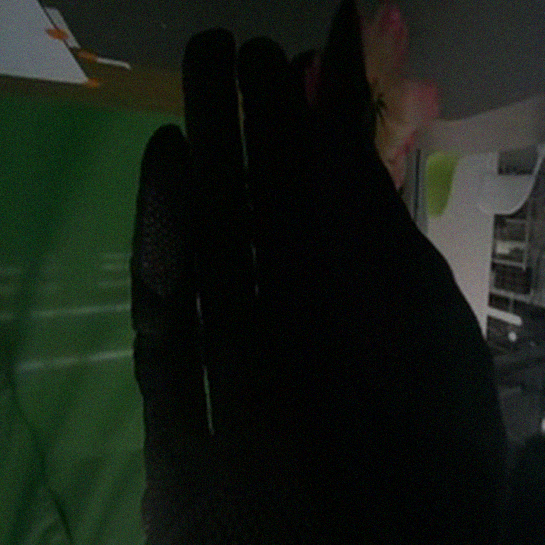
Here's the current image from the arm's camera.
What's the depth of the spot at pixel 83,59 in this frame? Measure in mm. Approximately 241 mm
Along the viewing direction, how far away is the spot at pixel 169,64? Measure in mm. Approximately 250 mm
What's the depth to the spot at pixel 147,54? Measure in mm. Approximately 234 mm
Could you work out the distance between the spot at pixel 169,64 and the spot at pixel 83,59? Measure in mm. Approximately 73 mm
